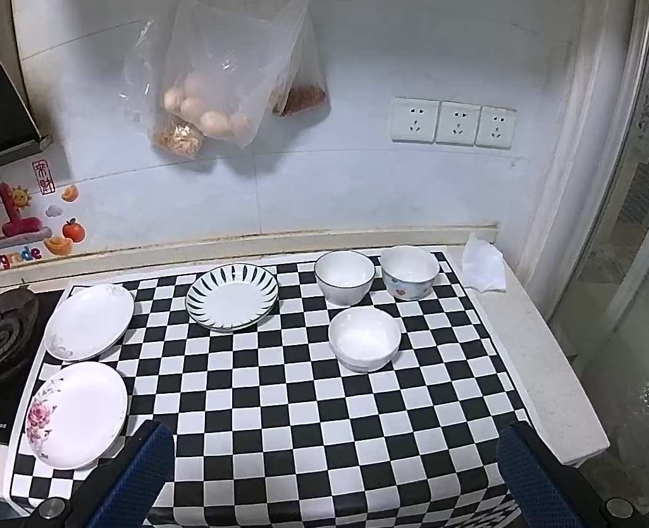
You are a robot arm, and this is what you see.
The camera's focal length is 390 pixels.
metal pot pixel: can't see any metal pot
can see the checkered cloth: 1
